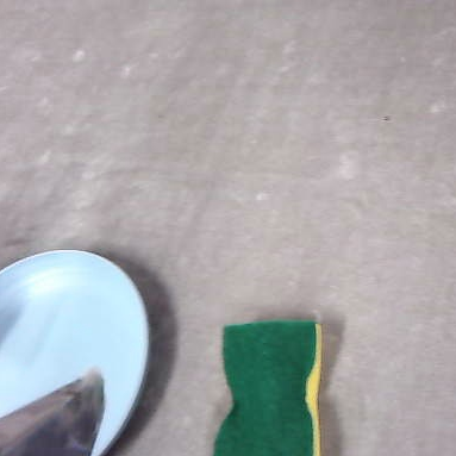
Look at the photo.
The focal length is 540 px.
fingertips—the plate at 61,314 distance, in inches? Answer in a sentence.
Measured from the fingertips, the plate at 61,314 is 14.3 inches away.
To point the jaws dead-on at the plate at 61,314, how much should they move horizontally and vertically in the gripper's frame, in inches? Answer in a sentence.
To line the gripper up with the plate at 61,314 in its own frame, it should move 7.4 inches to the left and 4.4 inches down.
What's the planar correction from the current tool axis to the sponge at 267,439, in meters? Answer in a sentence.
Aligning the claw with the sponge at 267,439 in gripper coordinates takes 0.014 meters to the left and 0.132 meters down.
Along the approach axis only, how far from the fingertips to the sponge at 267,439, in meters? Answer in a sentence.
The sponge at 267,439 lies ahead of the gripper tips, along the gripper axis, by 0.152 meters.
